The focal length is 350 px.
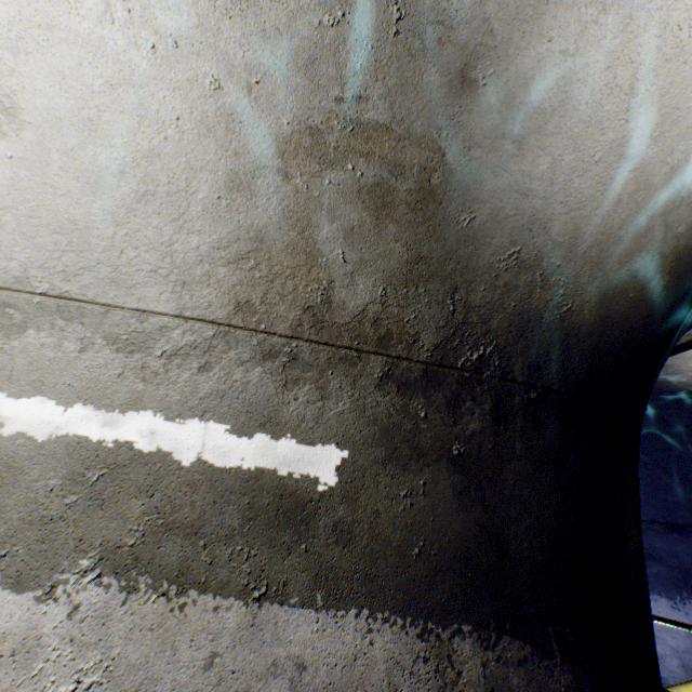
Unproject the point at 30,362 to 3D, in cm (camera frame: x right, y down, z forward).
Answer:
(-121, 6, 133)

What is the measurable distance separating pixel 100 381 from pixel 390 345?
1141mm

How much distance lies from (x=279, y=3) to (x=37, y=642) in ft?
7.48

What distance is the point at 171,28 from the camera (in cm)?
133

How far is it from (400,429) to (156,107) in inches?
64.1

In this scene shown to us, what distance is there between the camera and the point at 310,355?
1.41m

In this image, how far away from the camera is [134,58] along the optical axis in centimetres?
137

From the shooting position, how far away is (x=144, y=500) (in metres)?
1.19

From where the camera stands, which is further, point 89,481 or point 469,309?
point 469,309

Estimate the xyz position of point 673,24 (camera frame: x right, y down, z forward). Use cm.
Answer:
(123, -121, 130)

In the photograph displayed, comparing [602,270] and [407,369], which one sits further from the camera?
[602,270]

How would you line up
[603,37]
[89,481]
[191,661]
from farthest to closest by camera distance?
1. [603,37]
2. [89,481]
3. [191,661]

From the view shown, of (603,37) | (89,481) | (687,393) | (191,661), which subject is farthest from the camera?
(687,393)

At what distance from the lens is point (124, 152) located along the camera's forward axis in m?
1.43

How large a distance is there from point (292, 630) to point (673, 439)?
655 centimetres

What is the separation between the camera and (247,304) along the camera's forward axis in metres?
1.42

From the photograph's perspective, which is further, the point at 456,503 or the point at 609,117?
the point at 609,117

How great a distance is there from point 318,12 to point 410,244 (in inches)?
36.3

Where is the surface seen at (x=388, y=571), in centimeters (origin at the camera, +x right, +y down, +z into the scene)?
(15, 78, 120)

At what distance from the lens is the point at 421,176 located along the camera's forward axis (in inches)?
57.1

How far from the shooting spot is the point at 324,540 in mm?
1211

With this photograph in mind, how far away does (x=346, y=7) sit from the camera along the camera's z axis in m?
1.29

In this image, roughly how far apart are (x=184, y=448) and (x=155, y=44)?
1558mm
